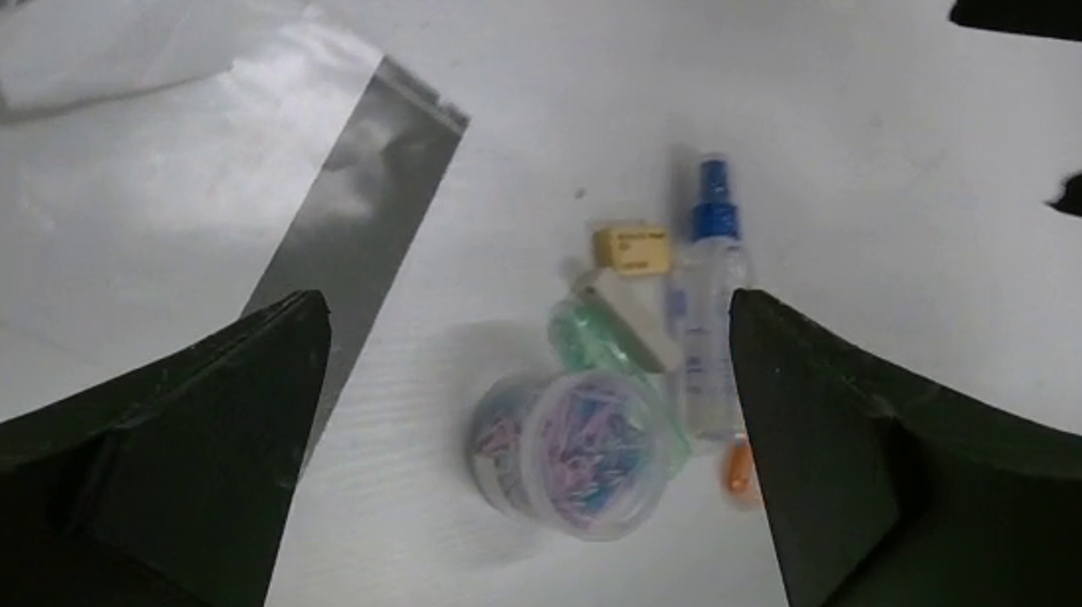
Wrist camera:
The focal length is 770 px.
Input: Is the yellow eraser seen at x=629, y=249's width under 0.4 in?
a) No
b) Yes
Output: a) No
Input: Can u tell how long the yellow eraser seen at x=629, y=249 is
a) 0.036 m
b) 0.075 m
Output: a) 0.036 m
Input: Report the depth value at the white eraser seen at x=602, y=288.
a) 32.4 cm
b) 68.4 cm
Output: a) 32.4 cm
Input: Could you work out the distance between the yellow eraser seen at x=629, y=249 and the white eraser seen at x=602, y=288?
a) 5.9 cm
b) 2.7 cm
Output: b) 2.7 cm
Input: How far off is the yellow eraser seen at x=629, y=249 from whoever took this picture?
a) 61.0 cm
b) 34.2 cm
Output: b) 34.2 cm
